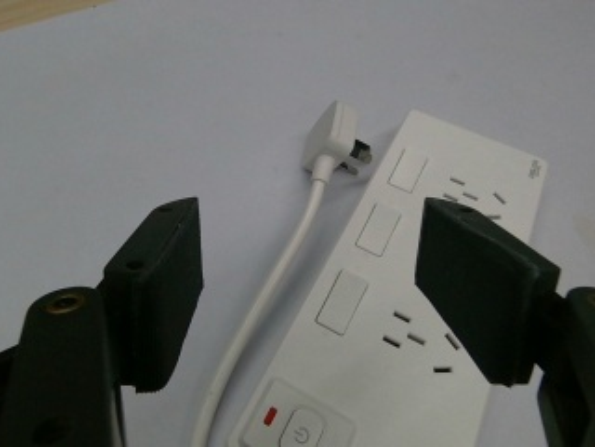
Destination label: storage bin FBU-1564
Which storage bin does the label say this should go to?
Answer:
It should go to storage bin FBU-1564.
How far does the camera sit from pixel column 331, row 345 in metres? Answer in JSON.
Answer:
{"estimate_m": 0.18}
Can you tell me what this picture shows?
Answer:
A white power strip with its cord and plug lies on a pale surface, with two dark gripper jaws in the foreground.
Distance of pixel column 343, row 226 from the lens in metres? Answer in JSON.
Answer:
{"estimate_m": 0.24}
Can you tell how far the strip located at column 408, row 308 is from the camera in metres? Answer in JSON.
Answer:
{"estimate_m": 0.19}
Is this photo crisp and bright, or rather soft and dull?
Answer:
It is rather soft and dull, with muted, greyish light.
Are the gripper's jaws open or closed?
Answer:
The jaws are open, with a wide gap between them.
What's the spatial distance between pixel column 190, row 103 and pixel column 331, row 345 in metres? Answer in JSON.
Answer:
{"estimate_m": 0.20}
